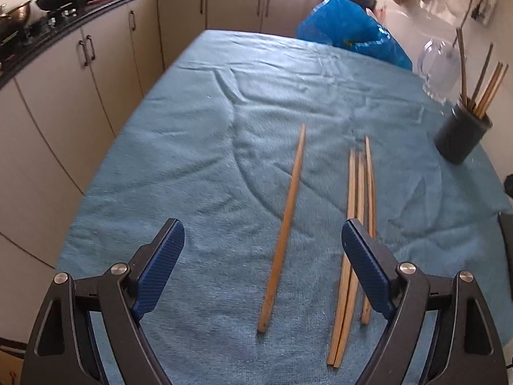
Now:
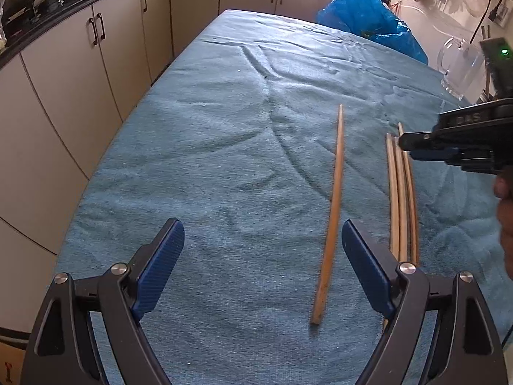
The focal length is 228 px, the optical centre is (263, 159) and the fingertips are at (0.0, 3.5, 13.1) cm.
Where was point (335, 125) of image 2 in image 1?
[296, 146]
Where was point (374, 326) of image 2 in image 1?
[322, 338]
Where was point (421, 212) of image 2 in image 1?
[381, 228]
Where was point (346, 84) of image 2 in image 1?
[314, 102]
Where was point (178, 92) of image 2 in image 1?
[152, 123]
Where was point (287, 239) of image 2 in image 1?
[238, 256]
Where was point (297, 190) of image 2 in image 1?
[250, 212]
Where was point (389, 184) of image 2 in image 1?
[347, 201]
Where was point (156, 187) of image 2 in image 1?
[130, 212]
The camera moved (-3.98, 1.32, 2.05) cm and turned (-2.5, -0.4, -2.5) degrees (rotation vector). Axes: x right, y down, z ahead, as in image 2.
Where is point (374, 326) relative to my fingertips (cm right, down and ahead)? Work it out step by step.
Match in image 1: (322, 338)
Lens distortion: too large to triangulate
Depth ≈ 11.7 cm
Right of the camera ≈ 8.0 cm
Down from the camera ≈ 12.0 cm
From the fingertips = (right, down, depth) - fingertips = (8.0, 12.0, 11.7) - (0.0, 3.5, 13.1) = (8.0, 8.5, -1.4) cm
Would the fingertips close on that exact spot? no
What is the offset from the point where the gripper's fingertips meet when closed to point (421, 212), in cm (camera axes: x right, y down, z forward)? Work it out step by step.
Match in image 1: (381, 228)
Lens distortion: too large to triangulate
Depth ≈ 18.8 cm
Right of the camera ≈ 16.1 cm
Down from the camera ≈ 5.4 cm
From the fingertips = (right, down, depth) - fingertips = (16.1, 5.4, 18.8) - (0.0, 3.5, 13.1) = (16.1, 1.9, 5.7) cm
Would the fingertips close on that exact spot? no
